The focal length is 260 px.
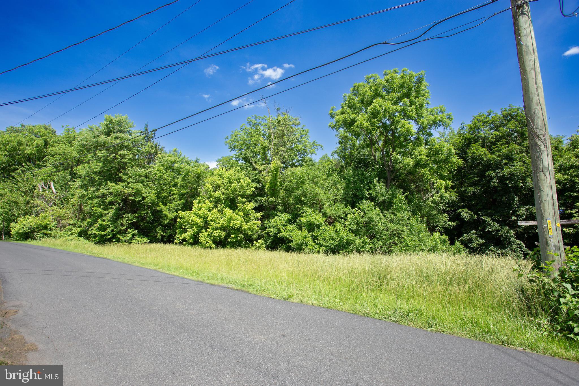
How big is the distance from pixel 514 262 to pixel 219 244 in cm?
2166

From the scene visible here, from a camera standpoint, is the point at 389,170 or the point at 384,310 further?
the point at 389,170

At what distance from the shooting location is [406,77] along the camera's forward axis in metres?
20.6

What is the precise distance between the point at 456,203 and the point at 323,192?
1235 centimetres

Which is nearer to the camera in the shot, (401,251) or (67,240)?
(401,251)

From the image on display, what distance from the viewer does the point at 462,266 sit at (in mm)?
6633

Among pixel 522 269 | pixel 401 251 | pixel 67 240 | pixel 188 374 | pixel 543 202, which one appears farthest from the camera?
pixel 67 240

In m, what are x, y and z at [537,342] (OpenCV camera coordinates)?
(3.42, 2.05, 3.62)

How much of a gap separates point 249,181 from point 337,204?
867cm

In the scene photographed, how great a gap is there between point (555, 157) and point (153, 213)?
3796 cm

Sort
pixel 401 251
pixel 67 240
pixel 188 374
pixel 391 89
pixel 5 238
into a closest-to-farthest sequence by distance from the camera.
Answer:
1. pixel 188 374
2. pixel 401 251
3. pixel 391 89
4. pixel 67 240
5. pixel 5 238

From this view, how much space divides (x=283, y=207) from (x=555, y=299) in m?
21.5

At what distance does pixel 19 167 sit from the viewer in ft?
126

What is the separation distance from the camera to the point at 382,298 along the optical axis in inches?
222

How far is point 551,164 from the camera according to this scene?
4.58 meters

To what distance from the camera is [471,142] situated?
24141mm

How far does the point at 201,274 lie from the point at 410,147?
1822 centimetres

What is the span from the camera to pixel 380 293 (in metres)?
5.94

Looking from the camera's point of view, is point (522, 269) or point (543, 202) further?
point (522, 269)

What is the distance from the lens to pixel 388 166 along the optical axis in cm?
2292

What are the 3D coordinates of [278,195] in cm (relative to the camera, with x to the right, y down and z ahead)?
(-109, 24, 2511)

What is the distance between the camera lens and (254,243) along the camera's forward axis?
24.6m

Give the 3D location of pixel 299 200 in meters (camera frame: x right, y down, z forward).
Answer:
(0.86, 0.68, 23.28)
